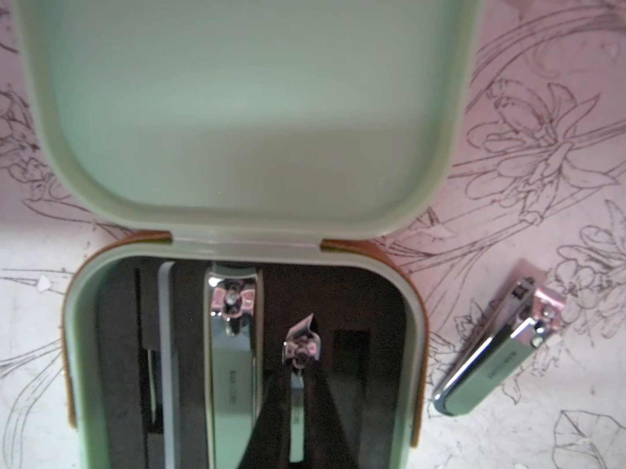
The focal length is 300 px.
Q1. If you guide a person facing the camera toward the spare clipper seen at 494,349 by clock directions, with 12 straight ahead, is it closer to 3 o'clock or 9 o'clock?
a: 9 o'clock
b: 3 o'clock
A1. a

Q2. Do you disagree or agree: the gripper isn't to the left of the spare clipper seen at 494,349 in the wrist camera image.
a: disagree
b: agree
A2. a

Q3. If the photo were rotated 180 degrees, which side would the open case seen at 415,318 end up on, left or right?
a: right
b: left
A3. b

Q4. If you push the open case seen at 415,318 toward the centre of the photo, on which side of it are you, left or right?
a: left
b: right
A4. b

